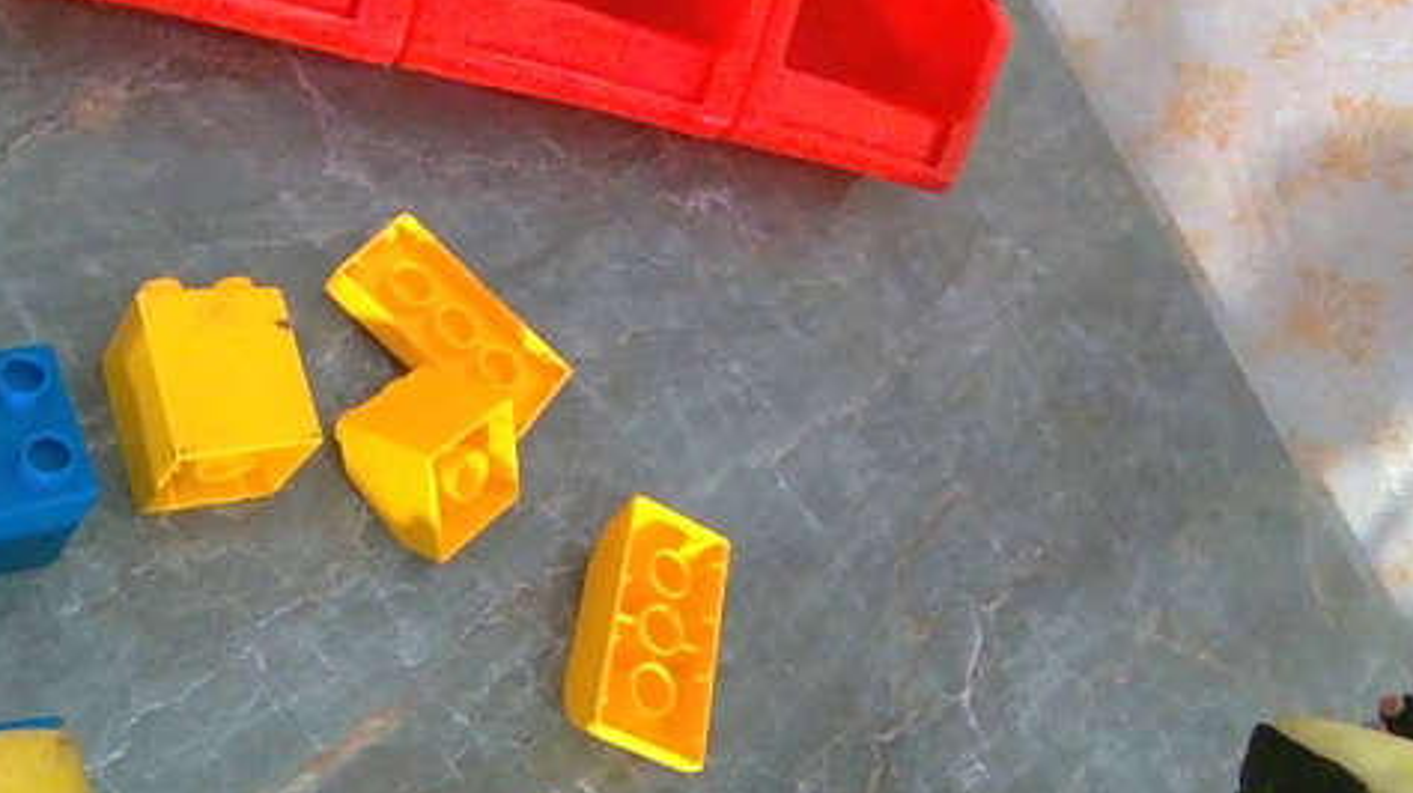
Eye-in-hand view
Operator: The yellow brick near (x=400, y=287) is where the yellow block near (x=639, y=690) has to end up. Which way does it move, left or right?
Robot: Left
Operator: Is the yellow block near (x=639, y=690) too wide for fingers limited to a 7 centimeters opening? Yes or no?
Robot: No
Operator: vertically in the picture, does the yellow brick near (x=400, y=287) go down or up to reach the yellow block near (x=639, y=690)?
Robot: Down
